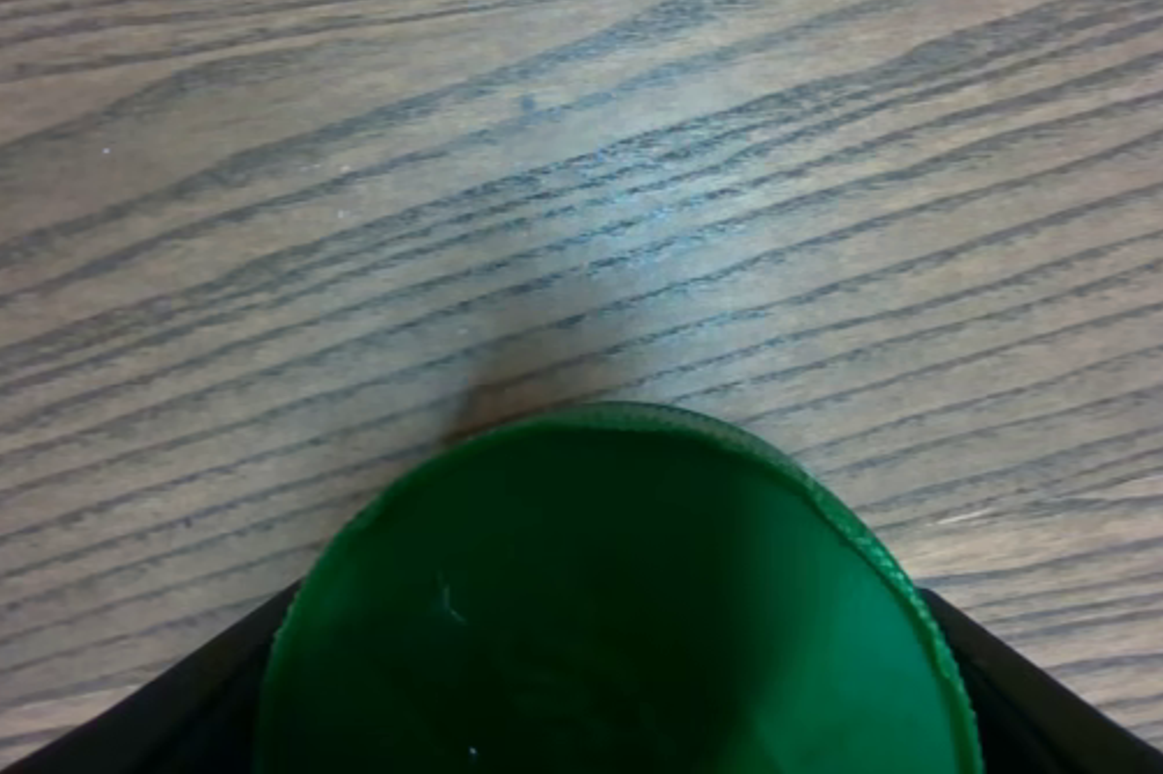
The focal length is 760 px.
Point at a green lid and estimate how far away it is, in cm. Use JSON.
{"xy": [603, 601], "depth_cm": 7.0}
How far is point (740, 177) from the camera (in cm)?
15.6
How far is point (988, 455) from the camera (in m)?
0.16
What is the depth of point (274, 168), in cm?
15.0
